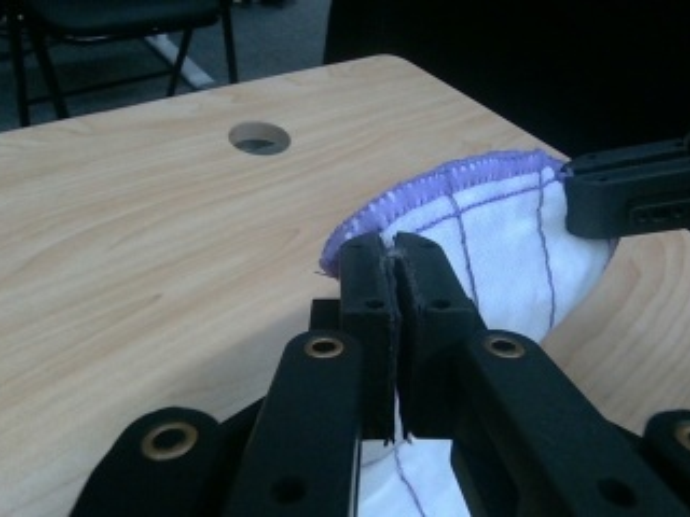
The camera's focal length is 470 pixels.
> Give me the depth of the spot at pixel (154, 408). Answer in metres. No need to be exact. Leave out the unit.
0.21
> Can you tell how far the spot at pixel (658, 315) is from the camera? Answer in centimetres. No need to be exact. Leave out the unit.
32
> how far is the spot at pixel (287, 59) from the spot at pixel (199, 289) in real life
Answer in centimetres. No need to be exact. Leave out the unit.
170
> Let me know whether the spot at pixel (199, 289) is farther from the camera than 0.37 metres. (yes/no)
no
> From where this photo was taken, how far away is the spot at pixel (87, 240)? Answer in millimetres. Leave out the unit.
274
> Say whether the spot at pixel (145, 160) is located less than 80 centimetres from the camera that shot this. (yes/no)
yes
